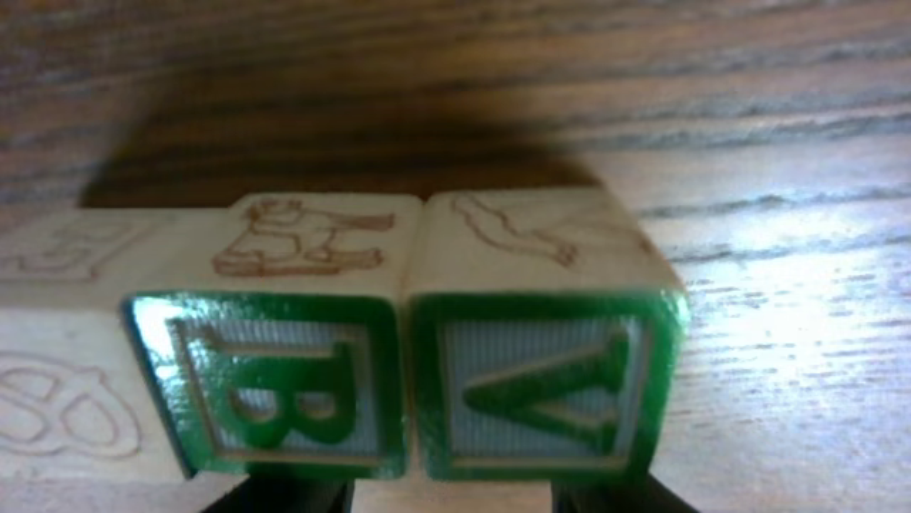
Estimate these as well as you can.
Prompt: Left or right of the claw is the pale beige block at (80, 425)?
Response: Going by the photo, left.

